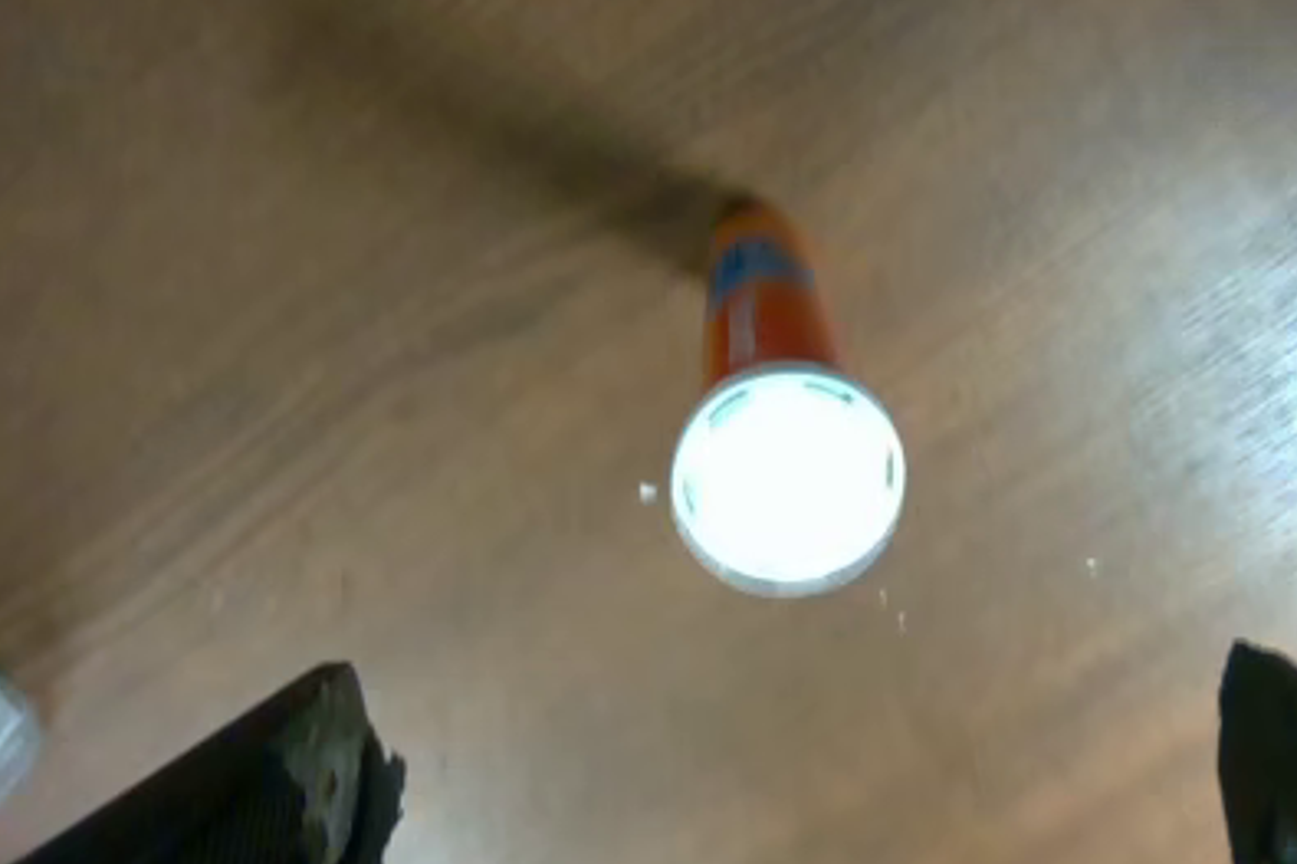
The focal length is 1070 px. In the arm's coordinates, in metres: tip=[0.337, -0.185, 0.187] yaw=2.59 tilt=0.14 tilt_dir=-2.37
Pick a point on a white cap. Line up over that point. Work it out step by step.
White cap: at (786, 484)
Going straight down, the gripper lands at: (739, 448)
Offset right in the image ≈ 0.007 m
Offset up in the image ≈ -0.006 m
Image right, in the arm's axes = (cos(yaw), sin(yaw)) = (cos(2.59), sin(2.59)) = (-0.852, 0.524)
Image up, in the arm's axes = (-sin(yaw), cos(yaw)) = (-0.524, -0.852)
Move = offset right * image right + offset up * image up = 0.007 * (-0.852, 0.524) + (-0.006) * (-0.524, -0.852) = (-0.003, 0.009) m
Goal = tip + move = (0.337, -0.185) + (-0.003, 0.009) = (0.334, -0.176) m
Length of the move = sqrt((-0.003)^2 + 0.009^2) = 0.009 m
Lined up before the move (within 0.02 m)? 0.009 < 0.02, so yes
